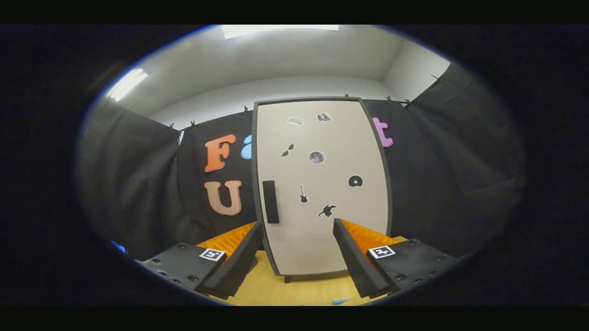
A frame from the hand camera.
the tall cabinet at [322, 184] depth (centimetres)	41.6
estimated depth of the point at [271, 162] (centimetres)	43.2
measured distance the point at [211, 165] to the tall cabinet at [322, 184] (centimetres)	83.8
foreground pick, the point at [269, 237] vs the point at [242, 215]	point at [269, 237]
the point at [198, 136] depth value (centimetres)	102.6
